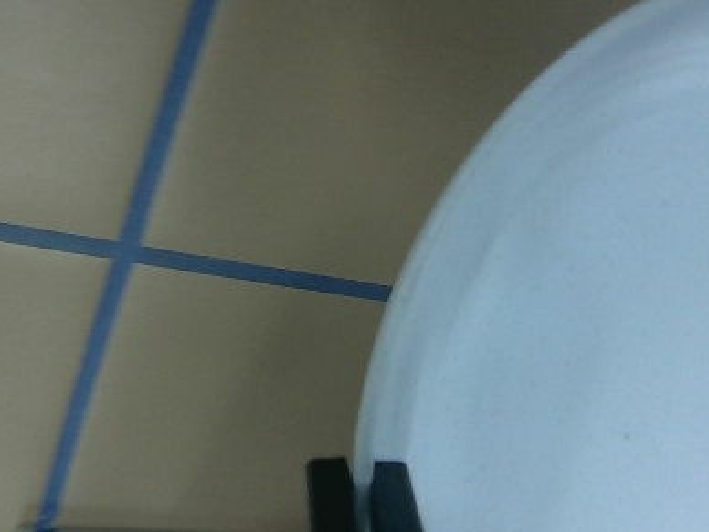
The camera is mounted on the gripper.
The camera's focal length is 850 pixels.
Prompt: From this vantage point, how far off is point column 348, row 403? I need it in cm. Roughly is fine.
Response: 44

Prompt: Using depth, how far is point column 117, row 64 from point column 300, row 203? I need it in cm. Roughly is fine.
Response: 10

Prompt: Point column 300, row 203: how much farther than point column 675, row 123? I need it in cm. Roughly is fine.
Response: 17

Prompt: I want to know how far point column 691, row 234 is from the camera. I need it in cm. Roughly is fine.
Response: 20

